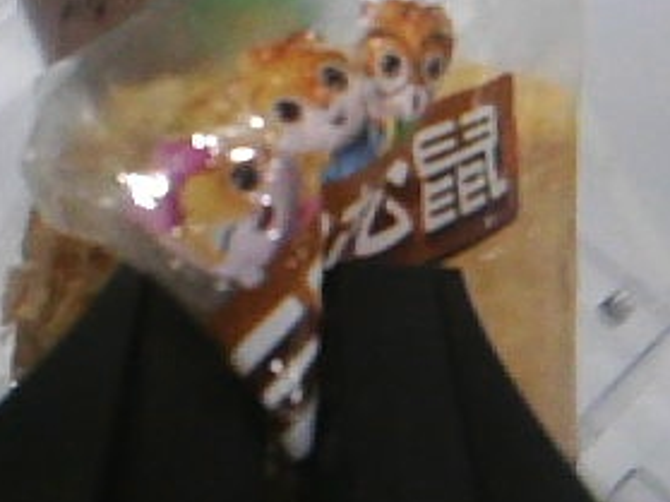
Input: Depth reading at the bread at (447, 210) in metres? Tell me briefly.
Output: I'd estimate 0.13 m.
Input: Depth reading at point (284, 402) in metres? Tell me briefly.
Output: I'd estimate 0.10 m.
Input: Depth reading at point (238, 198) in metres? Tell me briefly.
Output: I'd estimate 0.11 m.
Input: Depth reading at point (347, 150) in metres? Tell me briefly.
Output: I'd estimate 0.12 m.
